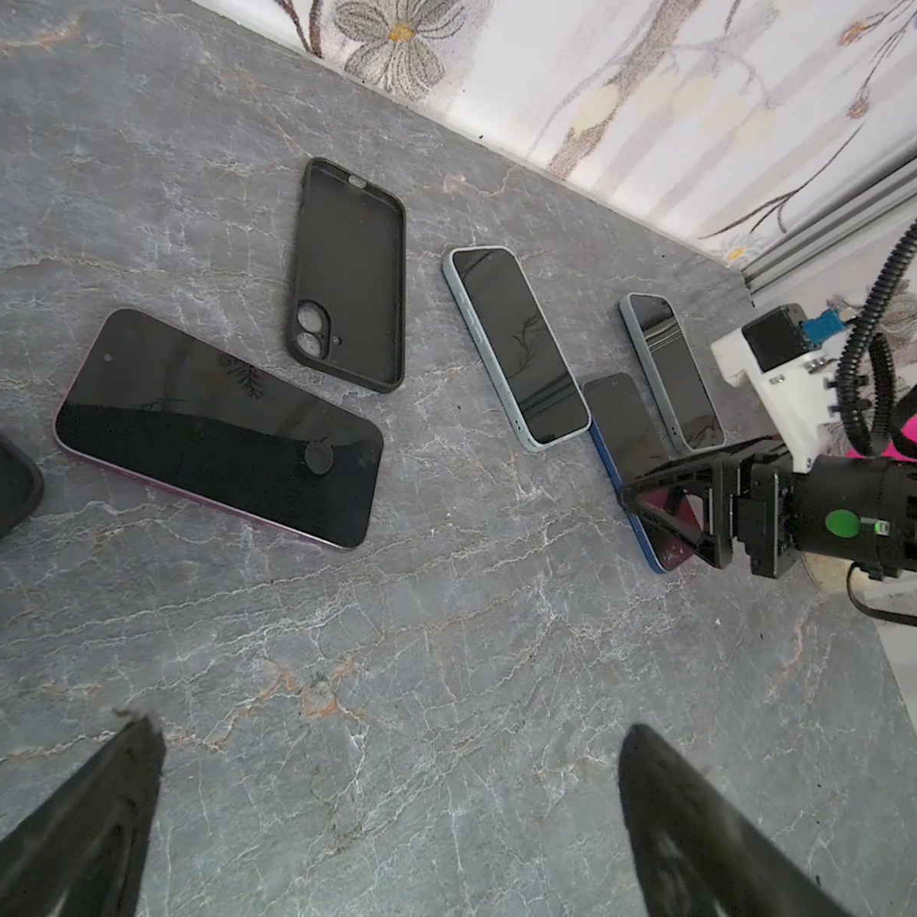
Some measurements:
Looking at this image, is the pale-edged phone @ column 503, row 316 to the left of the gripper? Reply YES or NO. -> NO
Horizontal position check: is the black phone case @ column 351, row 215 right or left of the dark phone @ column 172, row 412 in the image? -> right
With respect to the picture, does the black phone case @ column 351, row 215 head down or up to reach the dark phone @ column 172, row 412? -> down
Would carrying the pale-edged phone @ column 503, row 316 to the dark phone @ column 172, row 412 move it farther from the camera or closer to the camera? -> closer
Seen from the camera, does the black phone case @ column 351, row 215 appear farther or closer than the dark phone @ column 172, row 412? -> farther
